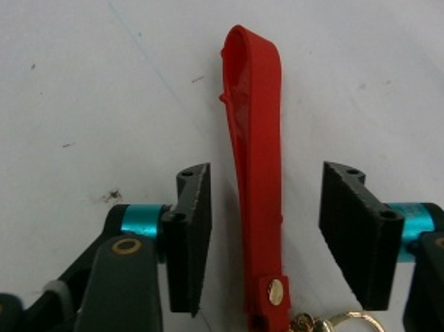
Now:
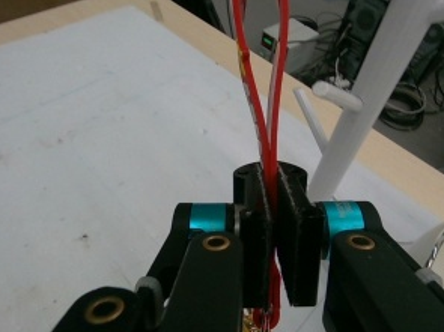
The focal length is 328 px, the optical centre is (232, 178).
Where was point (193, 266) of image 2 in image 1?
on the gripper
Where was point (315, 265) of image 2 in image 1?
on the gripper
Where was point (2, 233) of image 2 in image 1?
out of view
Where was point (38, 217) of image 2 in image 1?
[17, 131]
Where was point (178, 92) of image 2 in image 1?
out of view
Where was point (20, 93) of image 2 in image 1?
out of view
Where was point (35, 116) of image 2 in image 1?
out of view
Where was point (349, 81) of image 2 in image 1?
out of view
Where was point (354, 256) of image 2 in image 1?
on the gripper
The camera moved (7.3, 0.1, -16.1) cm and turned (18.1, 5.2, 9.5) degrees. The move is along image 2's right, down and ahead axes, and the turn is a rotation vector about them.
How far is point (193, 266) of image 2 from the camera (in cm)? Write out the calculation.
Match in image 1: it moves with the camera, so can't triangulate
Estimated depth ≈ 6.3 cm
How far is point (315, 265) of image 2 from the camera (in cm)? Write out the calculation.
Match in image 1: it moves with the camera, so can't triangulate
Estimated depth ≈ 8.2 cm
